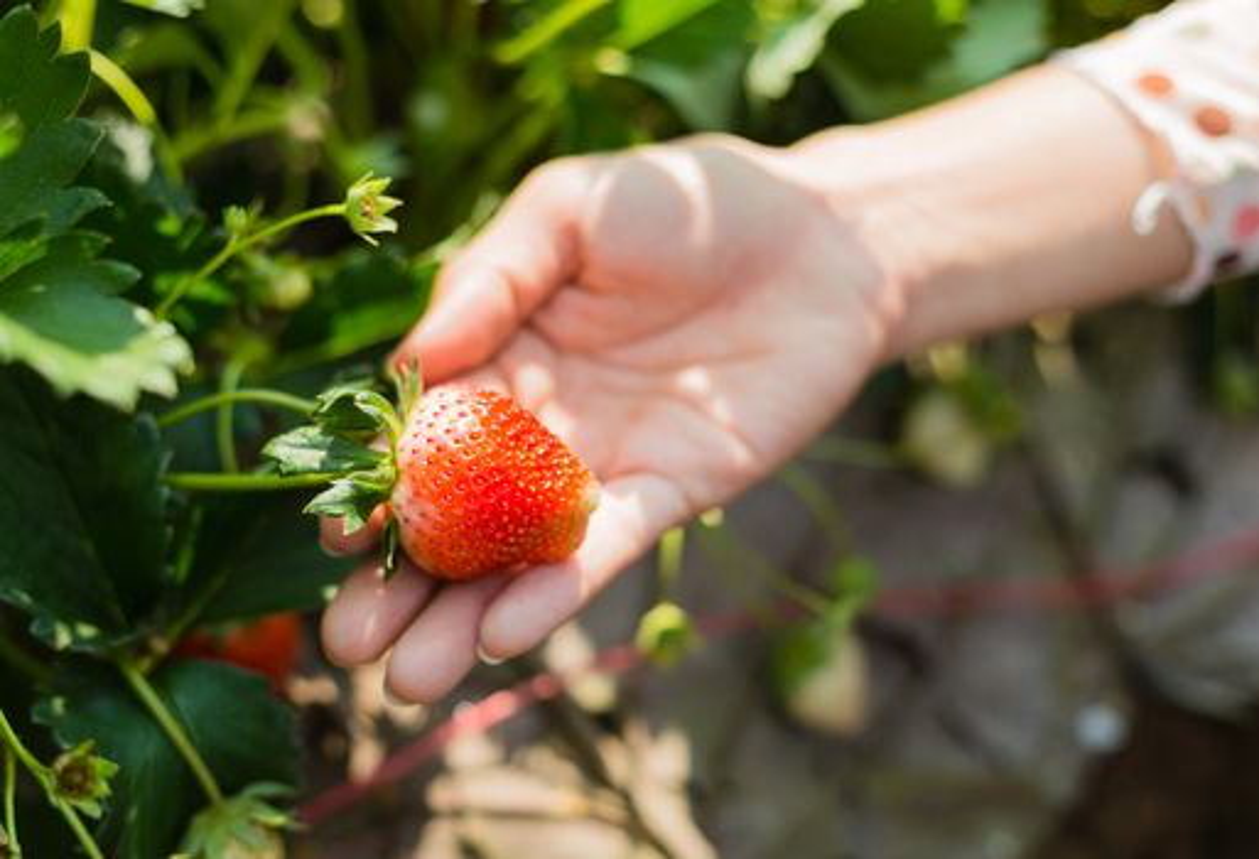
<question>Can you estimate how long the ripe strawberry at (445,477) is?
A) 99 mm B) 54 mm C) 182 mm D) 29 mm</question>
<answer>B)</answer>
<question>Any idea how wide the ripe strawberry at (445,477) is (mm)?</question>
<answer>30 mm</answer>
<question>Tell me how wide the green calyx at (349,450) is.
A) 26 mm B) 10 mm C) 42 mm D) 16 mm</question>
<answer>A)</answer>
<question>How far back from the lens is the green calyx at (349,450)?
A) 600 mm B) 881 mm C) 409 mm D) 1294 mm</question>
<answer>C)</answer>
